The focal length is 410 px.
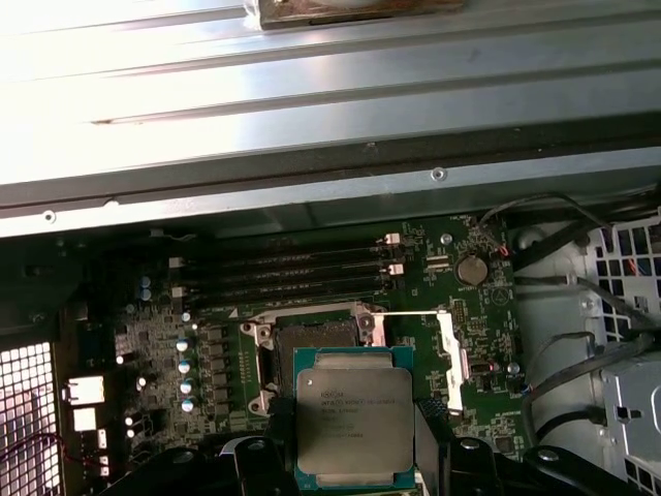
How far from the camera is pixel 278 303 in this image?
287 mm

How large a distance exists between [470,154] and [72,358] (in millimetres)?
274

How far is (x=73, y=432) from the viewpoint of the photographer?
0.849 ft

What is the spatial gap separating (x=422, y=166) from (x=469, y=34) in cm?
21.8

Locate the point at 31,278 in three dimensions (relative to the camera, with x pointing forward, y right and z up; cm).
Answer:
(20.9, -15.5, -1.3)

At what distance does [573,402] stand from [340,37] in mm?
315

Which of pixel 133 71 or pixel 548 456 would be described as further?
pixel 133 71

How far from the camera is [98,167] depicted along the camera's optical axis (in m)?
0.305

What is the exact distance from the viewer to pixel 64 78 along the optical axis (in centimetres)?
31.0

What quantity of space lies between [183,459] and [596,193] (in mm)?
283

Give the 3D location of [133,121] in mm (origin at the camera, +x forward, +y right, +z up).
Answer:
(306, -148, 99)

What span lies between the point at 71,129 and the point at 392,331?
0.931 ft

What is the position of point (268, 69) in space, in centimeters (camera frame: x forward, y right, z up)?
(30.4, -4.7, 13.7)

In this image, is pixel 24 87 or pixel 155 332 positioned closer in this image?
pixel 155 332

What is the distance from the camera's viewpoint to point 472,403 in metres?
0.282

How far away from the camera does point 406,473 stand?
145mm

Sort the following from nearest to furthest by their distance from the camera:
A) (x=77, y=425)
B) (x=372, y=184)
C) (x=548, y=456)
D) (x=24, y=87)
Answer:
(x=548, y=456)
(x=372, y=184)
(x=77, y=425)
(x=24, y=87)

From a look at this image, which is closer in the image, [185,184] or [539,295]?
[185,184]

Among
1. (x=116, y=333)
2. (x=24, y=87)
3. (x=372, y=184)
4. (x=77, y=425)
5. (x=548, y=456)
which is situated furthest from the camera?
(x=24, y=87)

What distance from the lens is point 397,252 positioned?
0.279m

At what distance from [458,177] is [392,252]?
13.9 cm

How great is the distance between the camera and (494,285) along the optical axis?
28.6cm

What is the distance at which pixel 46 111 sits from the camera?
310 mm
